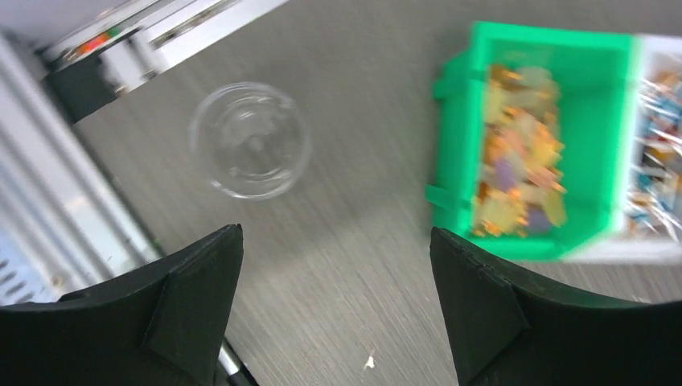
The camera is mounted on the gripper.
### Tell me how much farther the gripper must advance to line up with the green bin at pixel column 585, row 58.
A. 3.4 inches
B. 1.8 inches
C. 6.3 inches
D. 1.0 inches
C.

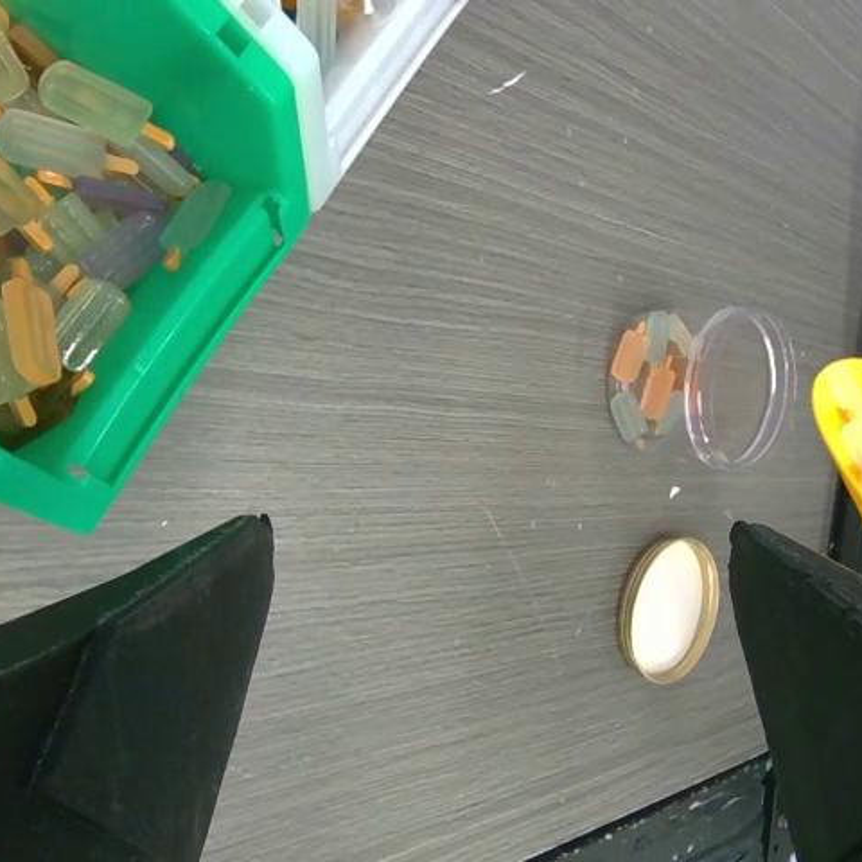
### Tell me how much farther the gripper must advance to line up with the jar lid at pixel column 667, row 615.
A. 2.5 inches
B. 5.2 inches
B.

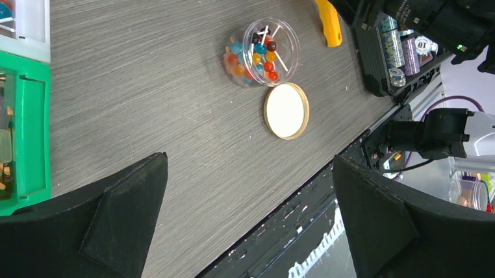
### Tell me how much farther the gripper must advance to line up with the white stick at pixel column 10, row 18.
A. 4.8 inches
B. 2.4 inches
A.

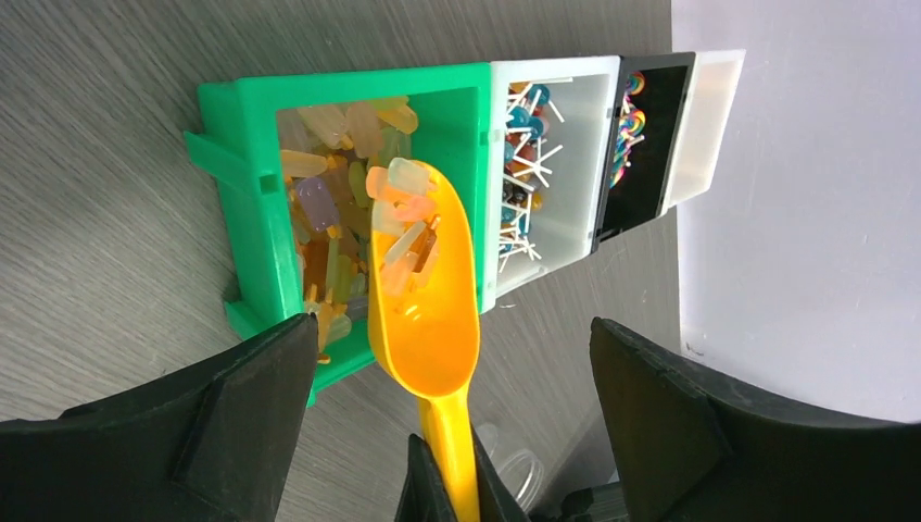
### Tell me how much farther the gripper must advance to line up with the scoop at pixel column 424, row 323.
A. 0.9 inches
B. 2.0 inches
B.

